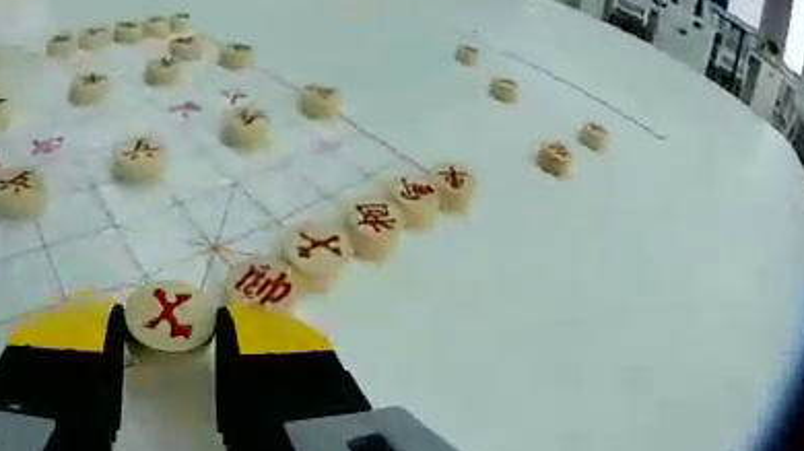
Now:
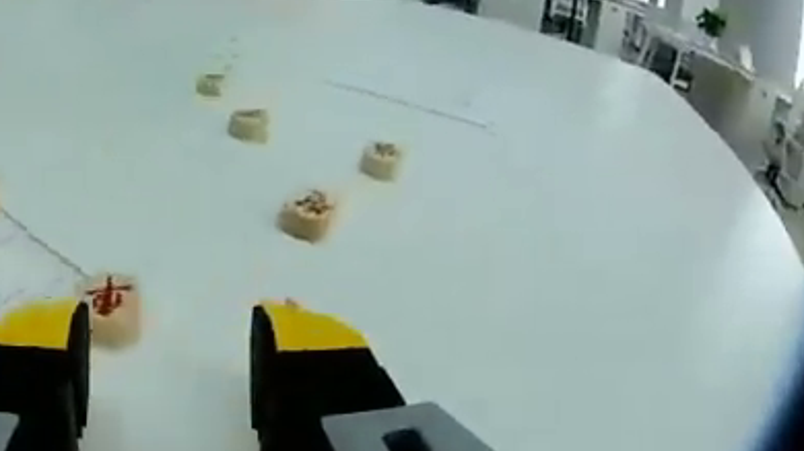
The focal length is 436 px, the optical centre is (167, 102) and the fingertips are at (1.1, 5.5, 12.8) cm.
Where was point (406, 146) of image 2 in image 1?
[610, 131]
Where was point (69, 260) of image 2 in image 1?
[406, 157]
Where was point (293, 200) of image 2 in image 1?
[546, 144]
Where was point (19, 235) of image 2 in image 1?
[364, 135]
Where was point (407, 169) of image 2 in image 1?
[611, 148]
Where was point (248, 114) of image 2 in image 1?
[505, 81]
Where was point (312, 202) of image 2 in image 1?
[559, 148]
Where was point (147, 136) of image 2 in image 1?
[431, 84]
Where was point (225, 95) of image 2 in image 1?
[478, 66]
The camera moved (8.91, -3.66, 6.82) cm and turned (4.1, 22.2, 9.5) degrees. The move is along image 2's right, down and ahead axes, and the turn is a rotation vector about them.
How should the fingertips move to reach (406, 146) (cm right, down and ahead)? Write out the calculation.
In image 1: (610, 131)
Lens distortion: too large to triangulate
Estimated depth ≈ 25.9 cm
Right of the camera ≈ 16.0 cm
Down from the camera ≈ 3.0 cm
Offset = (right, down, depth) - fingertips = (16.0, 3.0, 25.9) - (1.1, 5.5, 12.8) = (14.9, -2.5, 13.1) cm
Between the fingers? no
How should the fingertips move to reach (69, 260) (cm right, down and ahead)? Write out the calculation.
In image 1: (406, 157)
Lens distortion: too large to triangulate
Estimated depth ≈ 17.4 cm
Right of the camera ≈ -4.2 cm
Down from the camera ≈ 6.8 cm
Offset = (right, down, depth) - fingertips = (-4.2, 6.8, 17.4) - (1.1, 5.5, 12.8) = (-5.3, 1.3, 4.6) cm
Between the fingers? no
